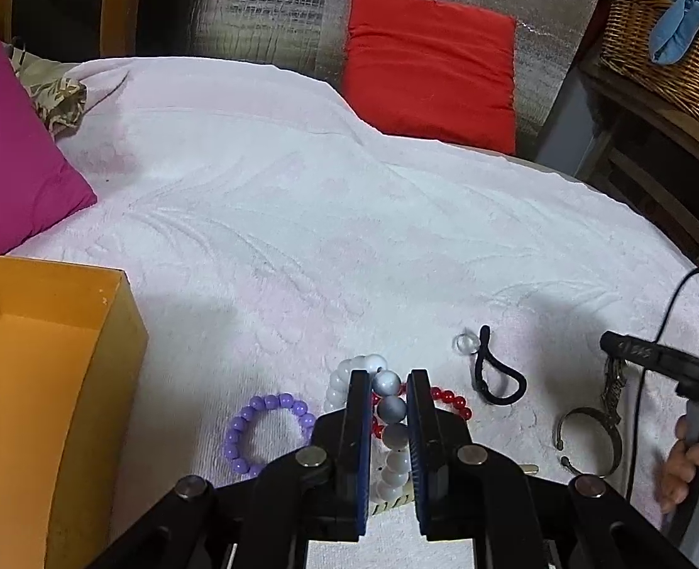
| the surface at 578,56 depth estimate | 80 cm |
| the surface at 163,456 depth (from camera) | 18 cm |
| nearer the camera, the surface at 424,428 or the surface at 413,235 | the surface at 424,428 |
